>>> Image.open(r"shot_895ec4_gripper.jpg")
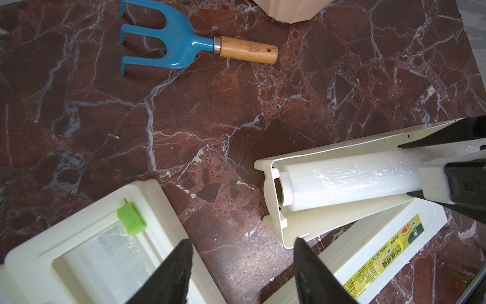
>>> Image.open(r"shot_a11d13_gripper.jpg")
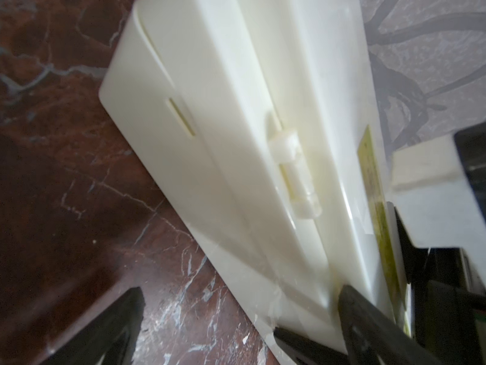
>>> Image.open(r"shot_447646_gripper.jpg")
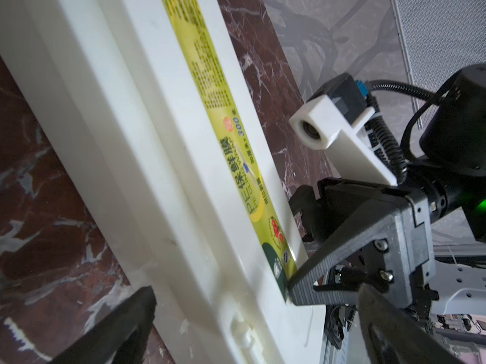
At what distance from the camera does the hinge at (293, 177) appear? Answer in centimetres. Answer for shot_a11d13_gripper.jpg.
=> approx. 7.1 centimeters
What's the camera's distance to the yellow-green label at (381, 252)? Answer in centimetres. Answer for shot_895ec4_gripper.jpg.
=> approx. 25.5 centimeters
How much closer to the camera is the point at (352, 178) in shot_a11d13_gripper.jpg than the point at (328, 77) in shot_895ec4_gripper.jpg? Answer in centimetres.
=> 20.0 centimeters
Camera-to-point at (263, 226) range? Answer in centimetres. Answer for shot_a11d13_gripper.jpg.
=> approx. 8.6 centimeters
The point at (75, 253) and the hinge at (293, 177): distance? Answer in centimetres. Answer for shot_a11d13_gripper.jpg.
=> approx. 10.3 centimeters
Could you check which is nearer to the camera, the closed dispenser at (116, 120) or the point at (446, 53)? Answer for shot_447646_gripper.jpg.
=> the closed dispenser at (116, 120)
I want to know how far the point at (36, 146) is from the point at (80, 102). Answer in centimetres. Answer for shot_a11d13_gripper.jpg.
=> approx. 2.7 centimeters
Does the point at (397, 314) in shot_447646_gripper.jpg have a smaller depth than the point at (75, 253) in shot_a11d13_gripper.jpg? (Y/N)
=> Y
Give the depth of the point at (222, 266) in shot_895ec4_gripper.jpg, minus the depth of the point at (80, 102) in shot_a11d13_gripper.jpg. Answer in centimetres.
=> 12.8 centimeters
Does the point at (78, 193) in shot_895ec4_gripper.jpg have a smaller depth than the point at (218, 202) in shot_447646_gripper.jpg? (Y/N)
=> N
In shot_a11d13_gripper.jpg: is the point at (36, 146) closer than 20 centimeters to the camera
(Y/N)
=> Y
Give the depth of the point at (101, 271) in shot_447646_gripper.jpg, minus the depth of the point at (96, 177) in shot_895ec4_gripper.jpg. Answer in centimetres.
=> -5.2 centimeters
